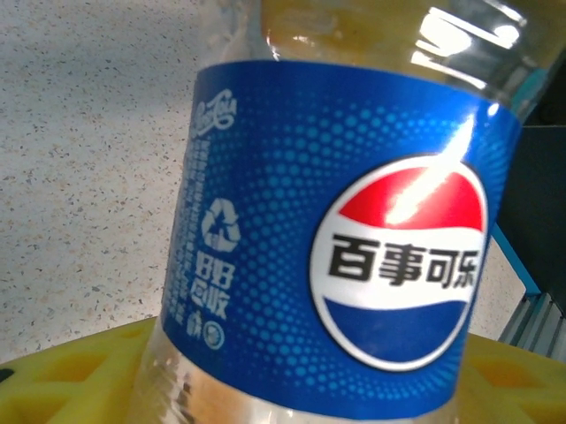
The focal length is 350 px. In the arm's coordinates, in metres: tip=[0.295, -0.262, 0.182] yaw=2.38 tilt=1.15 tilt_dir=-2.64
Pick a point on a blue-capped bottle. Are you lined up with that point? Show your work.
Blue-capped bottle: at (356, 123)
Going straight down, the gripper lands at: (287, 337)
Offset right in the image ≈ -0.025 m (as if seen from straight overhead; perspective puts the point's pixel right of the landing spot)
Offset up in the image ≈ 0.016 m
Image right, in the arm's axes = (cos(yaw), sin(yaw)) = (cos(2.38), sin(2.38)) = (-0.724, 0.690)
Image up, in the arm's axes = (-sin(yaw), cos(yaw)) = (-0.690, -0.724)
Move = offset right × image right + offset up × image up = -0.025 × (-0.724, 0.690) + 0.016 × (-0.690, -0.724) = (0.007, -0.029) m
Goal = tip + move = (0.295, -0.262) + (0.007, -0.029) = (0.302, -0.291) m
Length of the move = √(0.007² + (-0.029)²) = 0.030 m
Lined up (within 0.02 m)? 0.030 ≥ 0.02, so no
